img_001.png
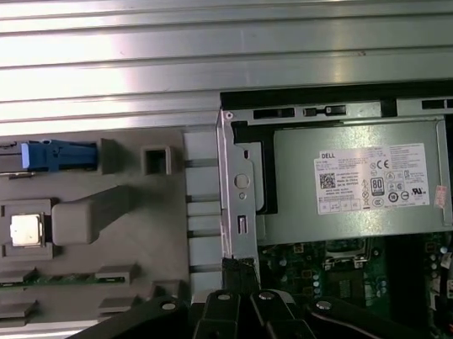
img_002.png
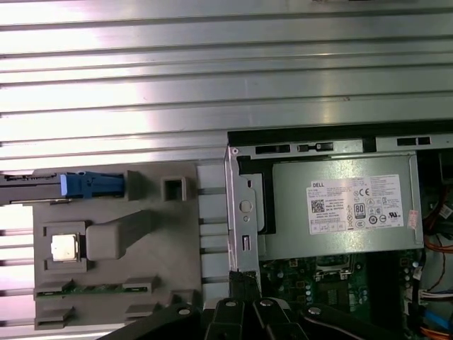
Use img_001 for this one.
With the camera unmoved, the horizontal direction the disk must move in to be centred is right.
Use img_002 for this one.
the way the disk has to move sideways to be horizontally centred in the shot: right.
